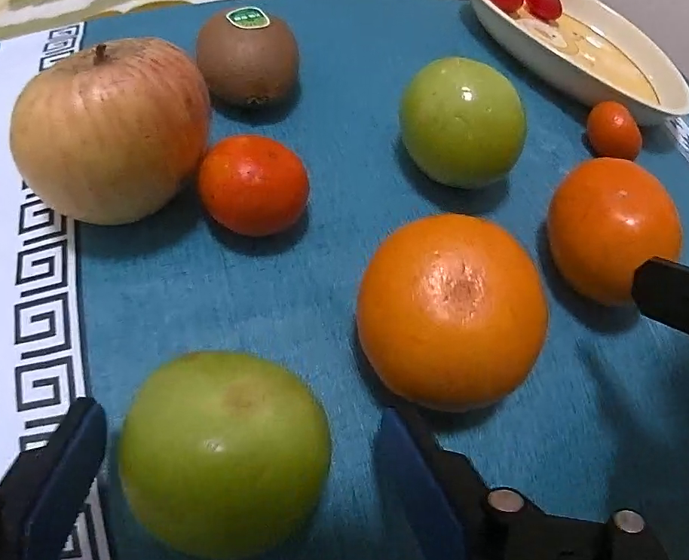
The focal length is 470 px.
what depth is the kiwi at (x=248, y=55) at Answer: 18.4 cm
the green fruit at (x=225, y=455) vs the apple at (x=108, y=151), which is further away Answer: The apple
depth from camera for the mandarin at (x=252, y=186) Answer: 14.7 cm
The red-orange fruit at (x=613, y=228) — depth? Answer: 15.0 cm
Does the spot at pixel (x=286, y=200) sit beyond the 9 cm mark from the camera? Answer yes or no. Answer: Yes
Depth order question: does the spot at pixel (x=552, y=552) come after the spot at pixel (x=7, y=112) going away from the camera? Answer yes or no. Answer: No
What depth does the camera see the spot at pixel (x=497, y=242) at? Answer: 12.8 cm
